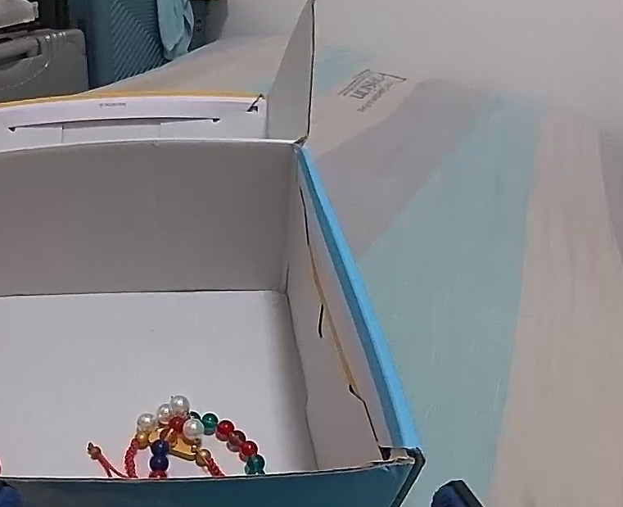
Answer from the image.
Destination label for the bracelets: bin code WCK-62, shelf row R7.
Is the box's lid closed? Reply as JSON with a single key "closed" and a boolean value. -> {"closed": false}
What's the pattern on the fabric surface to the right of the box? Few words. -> wide pastel colour bands
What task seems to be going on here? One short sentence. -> The robot seems to be handling beaded jewellery in an open cardboard box, either picking it up or placing it.
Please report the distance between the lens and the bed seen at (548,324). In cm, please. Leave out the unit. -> 40.1
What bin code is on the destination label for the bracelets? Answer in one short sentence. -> The bin code is WCK-62.
